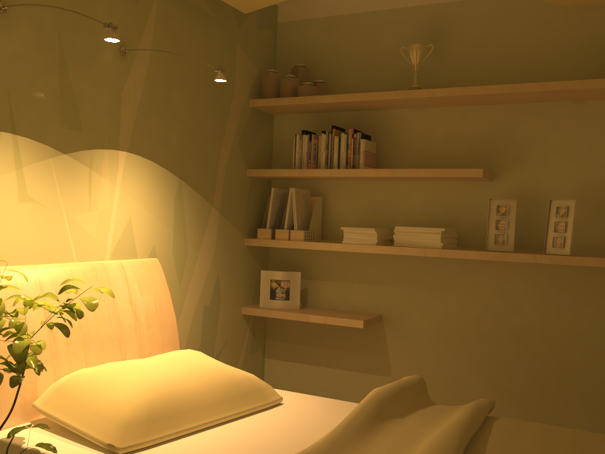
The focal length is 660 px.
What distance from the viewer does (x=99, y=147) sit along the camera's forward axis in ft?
8.88

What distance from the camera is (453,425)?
1988mm

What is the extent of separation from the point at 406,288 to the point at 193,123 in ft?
4.84

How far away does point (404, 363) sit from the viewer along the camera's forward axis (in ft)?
12.1

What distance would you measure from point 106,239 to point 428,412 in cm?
149

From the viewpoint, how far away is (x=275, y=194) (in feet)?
12.4

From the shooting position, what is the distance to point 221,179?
355cm

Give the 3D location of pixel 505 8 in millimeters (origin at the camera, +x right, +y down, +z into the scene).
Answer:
(1053, -1133, 3457)

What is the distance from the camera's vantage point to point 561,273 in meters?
3.33

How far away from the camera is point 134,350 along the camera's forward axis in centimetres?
267

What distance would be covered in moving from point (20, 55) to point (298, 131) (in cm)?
192

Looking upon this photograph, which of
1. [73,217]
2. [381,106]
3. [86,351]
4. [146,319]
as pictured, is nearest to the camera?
[86,351]

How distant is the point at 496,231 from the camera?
3.31 metres

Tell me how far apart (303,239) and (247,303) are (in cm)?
54

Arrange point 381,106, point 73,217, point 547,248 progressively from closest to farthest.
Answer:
point 73,217 < point 547,248 < point 381,106

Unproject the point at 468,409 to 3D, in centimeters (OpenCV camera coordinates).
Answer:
(56, 61, 221)

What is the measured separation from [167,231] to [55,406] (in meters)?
1.20

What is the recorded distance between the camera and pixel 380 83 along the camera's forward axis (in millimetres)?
3753

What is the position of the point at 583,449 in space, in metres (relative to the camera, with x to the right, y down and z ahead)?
(0.86, 0.68, 2.02)

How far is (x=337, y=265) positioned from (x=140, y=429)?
81.1 inches

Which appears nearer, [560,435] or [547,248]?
[560,435]

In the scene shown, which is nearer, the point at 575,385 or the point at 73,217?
the point at 73,217

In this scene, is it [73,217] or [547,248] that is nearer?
[73,217]
